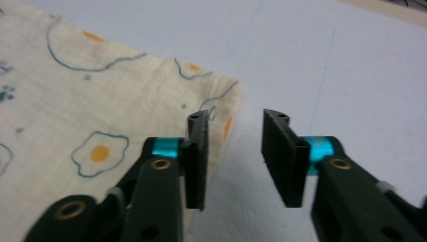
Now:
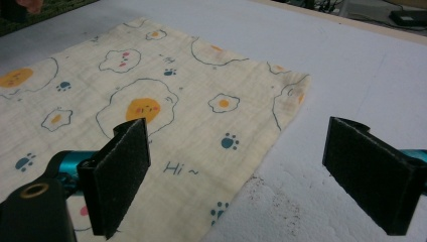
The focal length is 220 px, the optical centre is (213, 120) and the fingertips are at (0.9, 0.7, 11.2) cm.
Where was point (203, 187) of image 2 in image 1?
out of view
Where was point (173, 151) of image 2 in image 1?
out of view
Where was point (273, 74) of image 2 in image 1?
[185, 80]
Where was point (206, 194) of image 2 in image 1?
out of view
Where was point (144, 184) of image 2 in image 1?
out of view
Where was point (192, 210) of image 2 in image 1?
out of view
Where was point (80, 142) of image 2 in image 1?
out of view
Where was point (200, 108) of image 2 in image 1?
[56, 171]
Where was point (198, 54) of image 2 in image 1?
[61, 52]
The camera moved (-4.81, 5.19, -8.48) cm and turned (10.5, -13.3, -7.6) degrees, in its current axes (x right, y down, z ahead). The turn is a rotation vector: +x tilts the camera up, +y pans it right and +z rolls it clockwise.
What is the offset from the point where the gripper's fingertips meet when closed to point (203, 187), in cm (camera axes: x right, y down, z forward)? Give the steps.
In image 1: out of view, so can't triangulate
Estimated depth ≈ 15.8 cm
Right of the camera = (x - centre x) * depth / focal length = (203 - 213) * 15.8 / 220 = -0.7 cm
Down from the camera = (y - centre y) * depth / focal length = (187 - 120) * 15.8 / 220 = 4.8 cm
From the fingertips = (right, down, depth) - fingertips = (-0.7, 4.8, 15.8) - (0.9, 0.7, 11.2) = (-1.6, 4.1, 4.6) cm
Between the fingers? no
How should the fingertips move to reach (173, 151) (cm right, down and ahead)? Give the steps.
In image 1: out of view, so can't triangulate
Estimated depth ≈ 17.9 cm
Right of the camera = (x - centre x) * depth / focal length = (173 - 213) * 17.9 / 220 = -3.3 cm
Down from the camera = (y - centre y) * depth / focal length = (151 - 120) * 17.9 / 220 = 2.5 cm
From the fingertips = (right, down, depth) - fingertips = (-3.3, 2.5, 17.9) - (0.9, 0.7, 11.2) = (-4.2, 1.8, 6.7) cm
Between the fingers? no
